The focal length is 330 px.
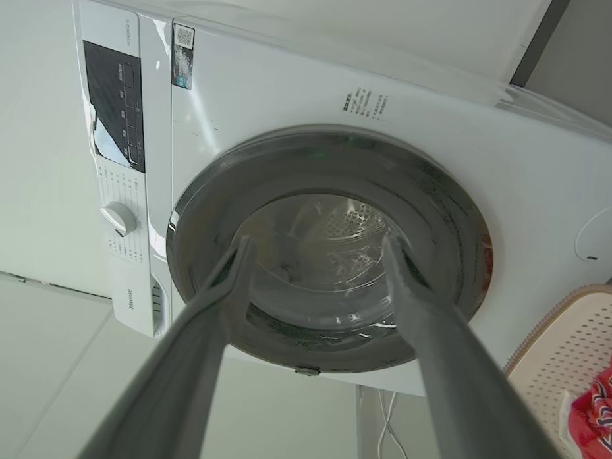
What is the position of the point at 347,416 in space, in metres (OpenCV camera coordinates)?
(0.175, 0.802, 1.380)

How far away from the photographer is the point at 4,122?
3.509 ft

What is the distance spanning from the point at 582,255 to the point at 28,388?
1653 mm

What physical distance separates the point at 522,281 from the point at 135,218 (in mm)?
632

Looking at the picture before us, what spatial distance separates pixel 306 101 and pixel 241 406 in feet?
4.30

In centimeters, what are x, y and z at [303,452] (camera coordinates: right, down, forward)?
(-1.2, 85.9, 124.0)

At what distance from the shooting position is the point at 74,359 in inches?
49.35

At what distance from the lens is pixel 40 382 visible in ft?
3.83

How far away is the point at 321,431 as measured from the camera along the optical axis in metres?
1.31

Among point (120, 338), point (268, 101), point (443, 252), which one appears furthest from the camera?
point (120, 338)

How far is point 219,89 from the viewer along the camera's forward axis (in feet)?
1.26

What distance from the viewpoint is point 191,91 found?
39.1 centimetres

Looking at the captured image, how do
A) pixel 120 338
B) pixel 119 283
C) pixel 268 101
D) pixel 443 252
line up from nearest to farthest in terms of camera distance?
1. pixel 268 101
2. pixel 443 252
3. pixel 119 283
4. pixel 120 338

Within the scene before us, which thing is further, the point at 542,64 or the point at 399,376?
the point at 542,64

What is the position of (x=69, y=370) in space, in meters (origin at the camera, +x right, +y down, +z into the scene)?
(-0.890, 0.530, 1.211)

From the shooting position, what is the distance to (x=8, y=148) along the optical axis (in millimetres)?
1115

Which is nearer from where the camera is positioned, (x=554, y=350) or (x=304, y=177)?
(x=304, y=177)

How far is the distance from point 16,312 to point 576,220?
1875mm

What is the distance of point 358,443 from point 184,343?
4.957 ft

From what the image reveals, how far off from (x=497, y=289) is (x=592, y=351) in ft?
0.54

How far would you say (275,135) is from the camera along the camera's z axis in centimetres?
37.6

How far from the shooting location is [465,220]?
0.41 meters

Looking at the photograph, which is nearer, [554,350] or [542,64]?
[554,350]
